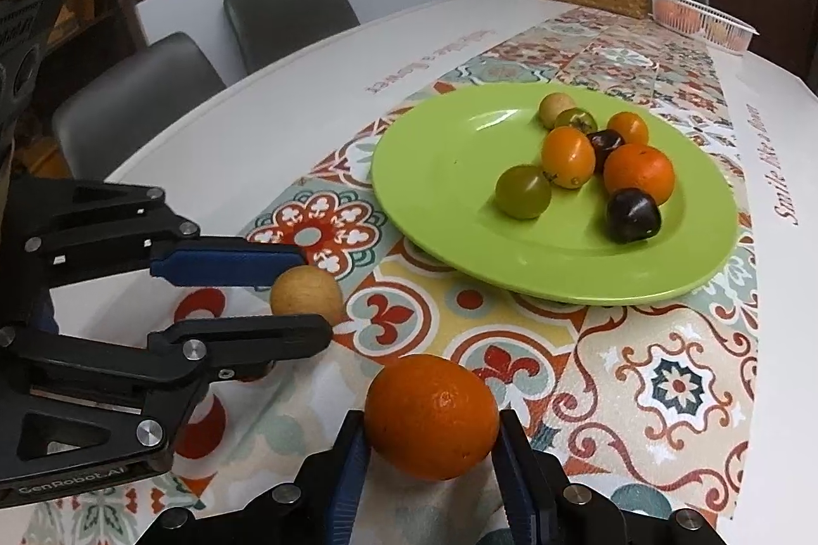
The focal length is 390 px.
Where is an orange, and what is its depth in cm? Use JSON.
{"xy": [432, 417], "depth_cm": 9.3}
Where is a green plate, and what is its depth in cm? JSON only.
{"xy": [445, 177], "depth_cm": 21.5}
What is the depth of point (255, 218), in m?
0.223
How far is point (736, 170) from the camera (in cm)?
22.5
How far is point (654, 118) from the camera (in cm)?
22.8
